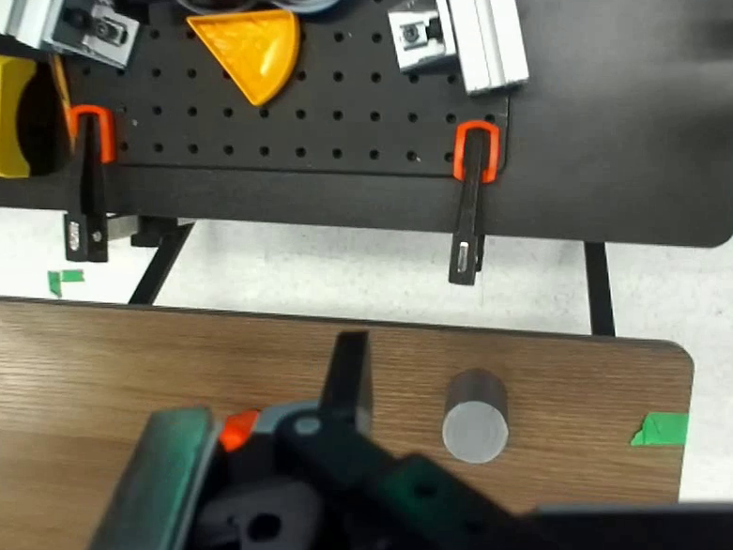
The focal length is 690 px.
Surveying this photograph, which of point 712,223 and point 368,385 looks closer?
point 368,385

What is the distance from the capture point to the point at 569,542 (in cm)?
8.4

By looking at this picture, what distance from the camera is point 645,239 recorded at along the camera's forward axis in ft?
1.492

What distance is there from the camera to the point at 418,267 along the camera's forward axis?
1200 mm

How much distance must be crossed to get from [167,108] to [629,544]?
18.58 inches

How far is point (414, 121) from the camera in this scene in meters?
0.467

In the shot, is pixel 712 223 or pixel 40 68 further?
pixel 40 68

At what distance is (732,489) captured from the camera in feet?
3.767

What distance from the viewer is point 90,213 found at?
0.513m

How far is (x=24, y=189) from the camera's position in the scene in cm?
55.1

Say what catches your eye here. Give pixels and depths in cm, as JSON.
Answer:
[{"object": "brown wood-grain tabletop", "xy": [71, 356], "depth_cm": 55.5}, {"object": "grey cylindrical block", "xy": [475, 430], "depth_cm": 43.7}]

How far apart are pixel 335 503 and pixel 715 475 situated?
1.261 metres

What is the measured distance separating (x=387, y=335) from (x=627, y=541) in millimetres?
417

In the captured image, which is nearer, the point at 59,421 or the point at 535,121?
the point at 535,121

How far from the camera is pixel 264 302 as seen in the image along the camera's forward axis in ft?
4.160

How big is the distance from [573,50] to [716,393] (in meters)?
0.898

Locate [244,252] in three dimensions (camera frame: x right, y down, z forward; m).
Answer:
(-0.214, -0.041, 1.258)

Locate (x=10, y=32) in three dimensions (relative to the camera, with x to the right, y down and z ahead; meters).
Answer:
(-0.238, -0.164, 0.497)
